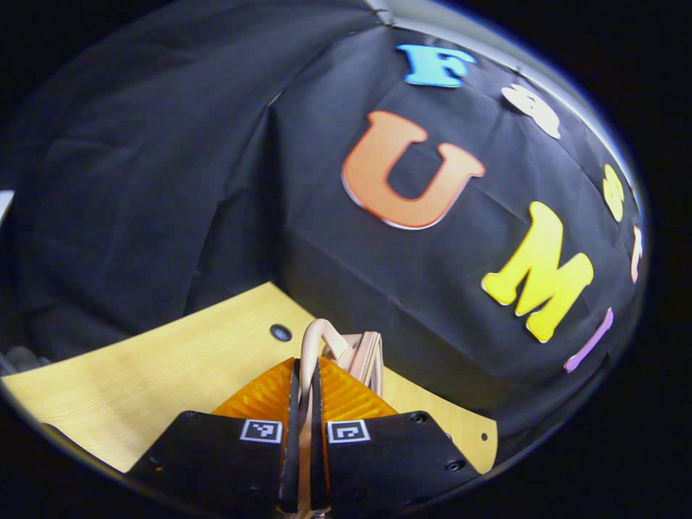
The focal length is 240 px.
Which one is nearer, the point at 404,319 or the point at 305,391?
the point at 305,391

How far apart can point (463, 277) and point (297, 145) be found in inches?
20.50

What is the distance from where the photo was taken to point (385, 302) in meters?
0.51

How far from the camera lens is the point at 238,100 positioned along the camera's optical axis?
0.38 meters

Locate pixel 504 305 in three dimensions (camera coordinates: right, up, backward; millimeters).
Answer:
(396, -122, -452)

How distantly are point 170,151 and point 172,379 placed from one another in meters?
0.52

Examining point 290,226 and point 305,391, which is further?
point 290,226

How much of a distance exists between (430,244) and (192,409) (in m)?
0.53

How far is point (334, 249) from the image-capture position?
0.51 meters

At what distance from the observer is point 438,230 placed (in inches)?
18.17

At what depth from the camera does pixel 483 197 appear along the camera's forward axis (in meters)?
0.43

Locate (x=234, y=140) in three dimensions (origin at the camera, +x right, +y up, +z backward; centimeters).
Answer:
(-26.5, 34.2, -45.0)

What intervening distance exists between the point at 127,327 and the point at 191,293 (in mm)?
285

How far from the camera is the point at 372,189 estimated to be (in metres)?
0.48

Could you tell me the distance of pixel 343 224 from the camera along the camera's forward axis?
500 mm

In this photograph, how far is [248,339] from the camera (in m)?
0.36
